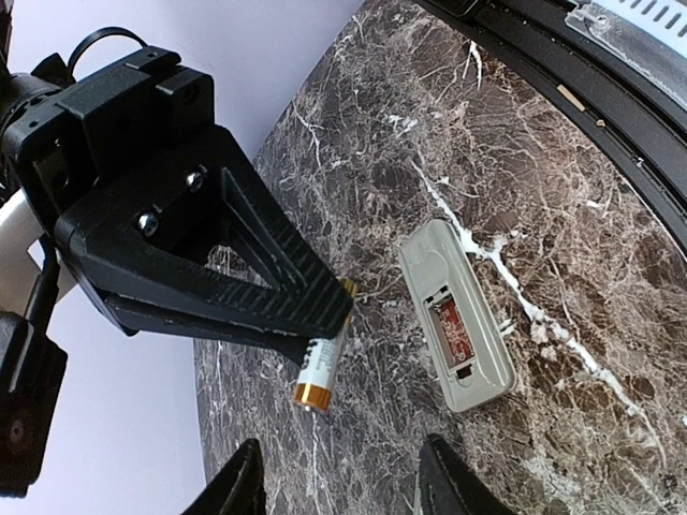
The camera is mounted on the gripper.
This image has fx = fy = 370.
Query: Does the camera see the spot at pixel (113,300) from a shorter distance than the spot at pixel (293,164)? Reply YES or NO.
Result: YES.
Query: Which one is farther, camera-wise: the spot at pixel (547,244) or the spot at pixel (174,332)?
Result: It's the spot at pixel (547,244).
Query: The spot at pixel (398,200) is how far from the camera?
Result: It's about 31.5 cm away.
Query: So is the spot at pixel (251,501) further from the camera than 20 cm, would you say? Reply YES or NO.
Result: NO.
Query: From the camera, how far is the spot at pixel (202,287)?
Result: 9.4 cm or so.
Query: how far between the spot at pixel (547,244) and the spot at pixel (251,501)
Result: Looks like 20.6 cm.
